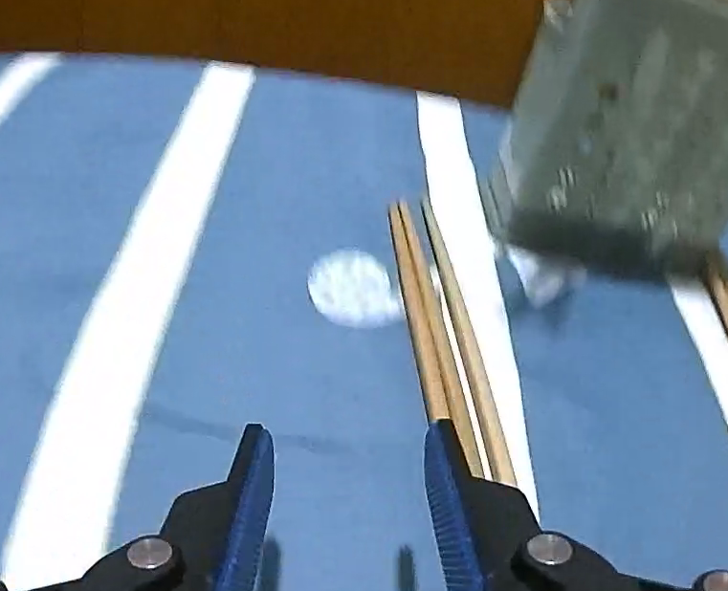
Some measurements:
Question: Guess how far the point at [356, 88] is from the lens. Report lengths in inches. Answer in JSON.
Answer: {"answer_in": 14.2}

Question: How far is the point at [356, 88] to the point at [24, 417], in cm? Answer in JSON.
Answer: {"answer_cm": 28.0}

